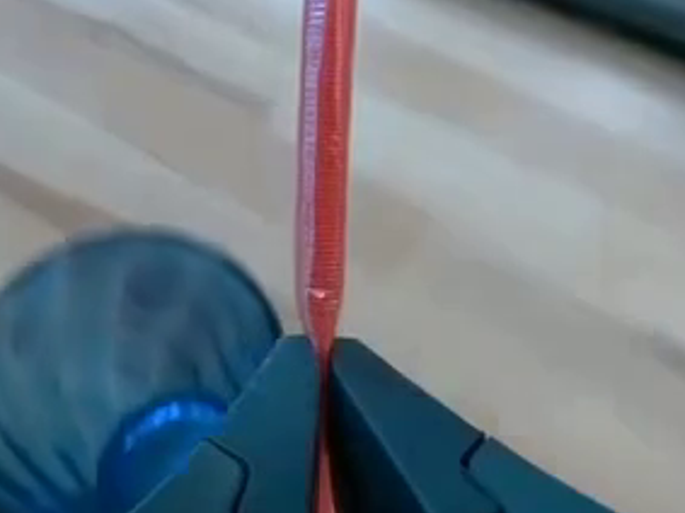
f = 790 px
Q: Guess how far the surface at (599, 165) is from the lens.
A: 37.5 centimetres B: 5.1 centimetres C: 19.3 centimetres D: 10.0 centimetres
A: A
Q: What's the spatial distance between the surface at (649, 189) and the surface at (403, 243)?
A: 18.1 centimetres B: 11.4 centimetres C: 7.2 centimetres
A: B
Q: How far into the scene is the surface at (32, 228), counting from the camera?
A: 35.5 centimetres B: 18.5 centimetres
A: A
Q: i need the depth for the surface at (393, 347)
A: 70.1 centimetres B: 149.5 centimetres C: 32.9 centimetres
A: C
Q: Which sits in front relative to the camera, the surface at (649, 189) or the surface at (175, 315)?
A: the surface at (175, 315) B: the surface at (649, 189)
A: A
